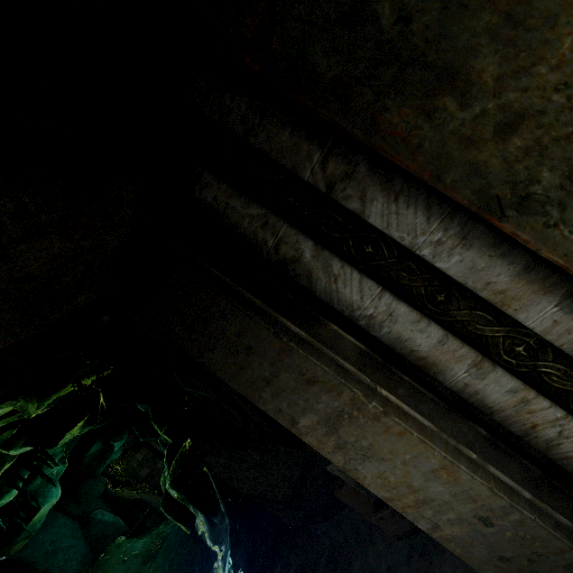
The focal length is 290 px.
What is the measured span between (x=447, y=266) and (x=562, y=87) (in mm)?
560

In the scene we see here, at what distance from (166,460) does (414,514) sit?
16.1 metres

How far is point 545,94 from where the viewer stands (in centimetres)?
63

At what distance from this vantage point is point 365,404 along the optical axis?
4.15ft

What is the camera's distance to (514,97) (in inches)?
25.6

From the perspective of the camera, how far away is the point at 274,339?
1.30m

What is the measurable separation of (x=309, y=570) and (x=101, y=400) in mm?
13152

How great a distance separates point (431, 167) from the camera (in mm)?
759

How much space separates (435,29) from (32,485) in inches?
861

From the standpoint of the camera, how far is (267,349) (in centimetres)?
134

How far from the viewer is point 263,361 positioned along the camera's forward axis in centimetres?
138

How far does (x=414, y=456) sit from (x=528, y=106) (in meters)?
1.32

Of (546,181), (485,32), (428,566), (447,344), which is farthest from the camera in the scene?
(428,566)

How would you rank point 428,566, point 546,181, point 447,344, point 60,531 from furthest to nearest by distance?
point 60,531
point 428,566
point 447,344
point 546,181

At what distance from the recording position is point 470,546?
1.37m

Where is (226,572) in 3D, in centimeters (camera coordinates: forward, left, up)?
(799, 167, -790)

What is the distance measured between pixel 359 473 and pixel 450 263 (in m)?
1.12

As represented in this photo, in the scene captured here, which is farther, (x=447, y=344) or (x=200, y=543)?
(x=200, y=543)

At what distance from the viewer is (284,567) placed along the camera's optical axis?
16.4 ft

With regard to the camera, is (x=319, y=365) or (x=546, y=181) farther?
(x=319, y=365)

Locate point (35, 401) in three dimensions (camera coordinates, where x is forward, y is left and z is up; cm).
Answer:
(970, 842, -385)

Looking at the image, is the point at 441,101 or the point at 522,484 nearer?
the point at 441,101

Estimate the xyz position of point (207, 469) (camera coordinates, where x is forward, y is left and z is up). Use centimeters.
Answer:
(963, 264, -610)
